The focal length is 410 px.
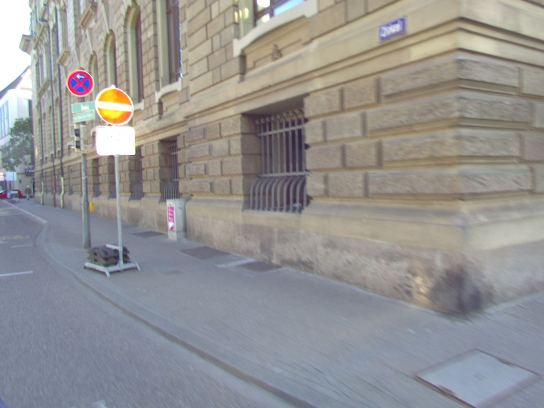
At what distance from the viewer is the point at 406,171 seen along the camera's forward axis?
4.72 metres

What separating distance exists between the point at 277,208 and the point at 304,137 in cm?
171

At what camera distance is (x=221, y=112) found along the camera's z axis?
335 inches

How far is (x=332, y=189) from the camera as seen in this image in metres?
5.76

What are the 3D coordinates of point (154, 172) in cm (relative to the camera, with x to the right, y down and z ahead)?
(-359, -94, 1281)

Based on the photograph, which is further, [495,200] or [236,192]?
[236,192]

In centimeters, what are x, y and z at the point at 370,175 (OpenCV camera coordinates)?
(128, -36, 520)

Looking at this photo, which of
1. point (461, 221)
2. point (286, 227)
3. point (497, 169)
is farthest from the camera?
point (286, 227)

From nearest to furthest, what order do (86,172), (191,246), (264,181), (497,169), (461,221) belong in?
(461,221) < (497,169) < (264,181) < (191,246) < (86,172)

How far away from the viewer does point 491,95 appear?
4.28m

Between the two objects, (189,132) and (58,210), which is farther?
(58,210)

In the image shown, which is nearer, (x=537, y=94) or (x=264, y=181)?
(x=537, y=94)

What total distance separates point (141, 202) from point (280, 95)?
8384 millimetres

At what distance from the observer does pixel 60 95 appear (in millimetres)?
27765

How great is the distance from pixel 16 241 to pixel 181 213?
232 inches

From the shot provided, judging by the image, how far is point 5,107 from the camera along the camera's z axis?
7687 cm

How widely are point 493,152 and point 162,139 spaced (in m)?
9.65

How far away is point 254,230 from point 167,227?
200 inches

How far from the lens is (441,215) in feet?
14.2

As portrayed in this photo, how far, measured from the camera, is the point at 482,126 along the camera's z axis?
167 inches

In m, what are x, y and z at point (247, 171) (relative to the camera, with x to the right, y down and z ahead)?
(-0.47, -0.62, 7.93)

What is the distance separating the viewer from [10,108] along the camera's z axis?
237 ft

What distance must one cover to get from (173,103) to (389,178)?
27.7 feet
